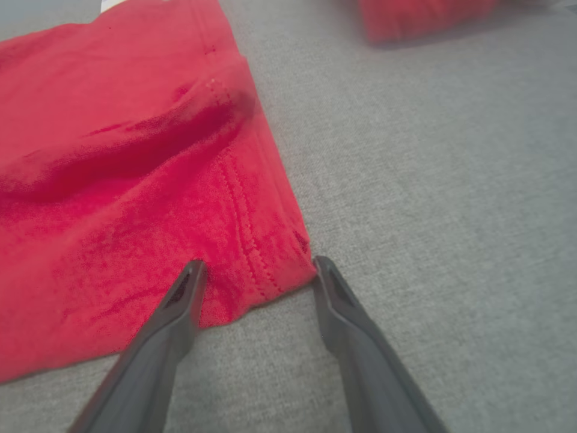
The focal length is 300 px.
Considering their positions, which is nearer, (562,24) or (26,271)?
(26,271)

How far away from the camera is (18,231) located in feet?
0.34

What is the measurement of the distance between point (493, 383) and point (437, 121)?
3.99 inches

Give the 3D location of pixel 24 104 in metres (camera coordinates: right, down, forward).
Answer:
(-0.140, -0.060, 0.144)

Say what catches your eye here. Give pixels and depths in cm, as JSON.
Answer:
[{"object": "red cloth", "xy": [423, 18], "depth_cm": 15.7}]

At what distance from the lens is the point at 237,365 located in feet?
0.28

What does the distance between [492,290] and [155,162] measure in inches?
5.03

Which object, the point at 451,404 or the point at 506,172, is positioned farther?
the point at 506,172

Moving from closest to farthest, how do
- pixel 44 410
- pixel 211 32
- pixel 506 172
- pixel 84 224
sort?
pixel 44 410
pixel 84 224
pixel 506 172
pixel 211 32

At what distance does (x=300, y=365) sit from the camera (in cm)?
8.7

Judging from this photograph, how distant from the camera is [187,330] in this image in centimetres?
7.8

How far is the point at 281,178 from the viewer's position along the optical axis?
0.385ft

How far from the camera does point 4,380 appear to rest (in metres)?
0.08

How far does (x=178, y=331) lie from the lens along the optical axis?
0.07 meters

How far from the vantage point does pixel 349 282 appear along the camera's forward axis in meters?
0.10

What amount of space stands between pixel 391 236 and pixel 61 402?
12.2 centimetres

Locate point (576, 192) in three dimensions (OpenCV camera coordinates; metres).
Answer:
(0.107, -0.009, 0.119)

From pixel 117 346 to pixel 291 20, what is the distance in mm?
200
